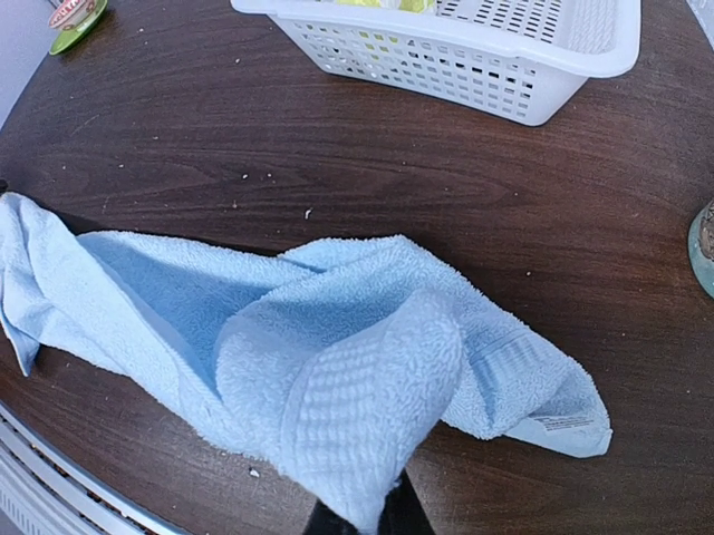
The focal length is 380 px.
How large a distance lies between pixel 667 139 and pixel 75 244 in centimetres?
51.6

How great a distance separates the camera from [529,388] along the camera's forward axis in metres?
0.158

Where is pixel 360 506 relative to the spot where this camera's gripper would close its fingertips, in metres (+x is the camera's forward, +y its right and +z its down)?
(-0.025, -0.002, -0.005)

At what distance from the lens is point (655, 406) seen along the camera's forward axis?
0.177m

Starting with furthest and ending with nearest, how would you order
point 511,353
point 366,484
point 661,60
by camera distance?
point 661,60 > point 511,353 > point 366,484

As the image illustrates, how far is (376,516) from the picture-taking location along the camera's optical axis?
0.066m

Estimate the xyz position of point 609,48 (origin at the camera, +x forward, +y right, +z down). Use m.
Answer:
(0.147, 0.130, -0.114)

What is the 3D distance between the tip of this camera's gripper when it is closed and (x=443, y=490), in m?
0.133

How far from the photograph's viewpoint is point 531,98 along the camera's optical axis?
20.3cm

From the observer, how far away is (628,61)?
0.136 meters

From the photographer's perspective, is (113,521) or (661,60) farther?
(661,60)

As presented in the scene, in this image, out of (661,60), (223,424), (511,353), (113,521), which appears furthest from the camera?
(661,60)

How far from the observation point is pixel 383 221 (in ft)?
0.813

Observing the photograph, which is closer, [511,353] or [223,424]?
[511,353]

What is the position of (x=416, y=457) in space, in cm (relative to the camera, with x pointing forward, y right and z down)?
(20.0, 3.1, 11.2)

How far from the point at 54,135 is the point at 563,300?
0.612 m

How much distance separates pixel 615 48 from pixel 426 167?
148 mm

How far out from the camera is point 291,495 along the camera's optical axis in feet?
0.671

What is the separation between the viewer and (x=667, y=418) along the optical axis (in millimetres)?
173

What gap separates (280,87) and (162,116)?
13.4cm

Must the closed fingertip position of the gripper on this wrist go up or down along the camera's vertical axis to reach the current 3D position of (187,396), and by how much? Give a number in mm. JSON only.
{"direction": "down", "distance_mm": 24}

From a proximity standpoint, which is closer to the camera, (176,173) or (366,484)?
(366,484)

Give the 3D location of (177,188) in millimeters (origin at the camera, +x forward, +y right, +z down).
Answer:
(292, -158, -65)

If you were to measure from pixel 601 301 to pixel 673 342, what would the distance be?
0.062 metres

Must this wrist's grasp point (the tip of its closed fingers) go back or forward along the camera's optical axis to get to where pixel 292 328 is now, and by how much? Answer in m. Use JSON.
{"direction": "forward", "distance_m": 0.117}

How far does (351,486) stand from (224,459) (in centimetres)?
19.0

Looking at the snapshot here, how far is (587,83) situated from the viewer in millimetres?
253
